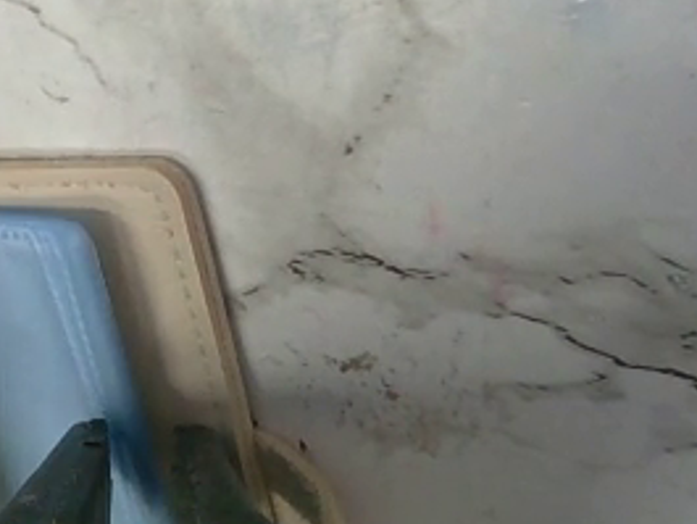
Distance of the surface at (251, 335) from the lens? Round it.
14 cm
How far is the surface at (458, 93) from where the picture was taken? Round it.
11 cm
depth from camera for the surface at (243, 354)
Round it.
14 cm
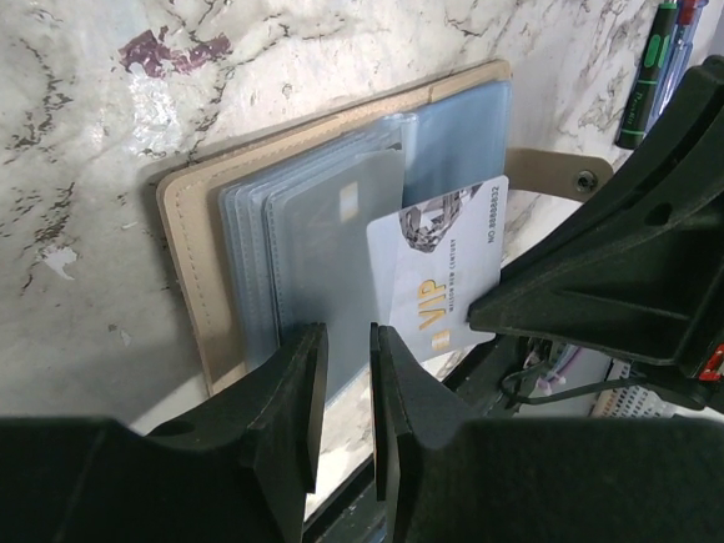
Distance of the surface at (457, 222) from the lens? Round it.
17 cm
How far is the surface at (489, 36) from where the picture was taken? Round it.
19 cm
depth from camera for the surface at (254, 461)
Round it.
7 cm
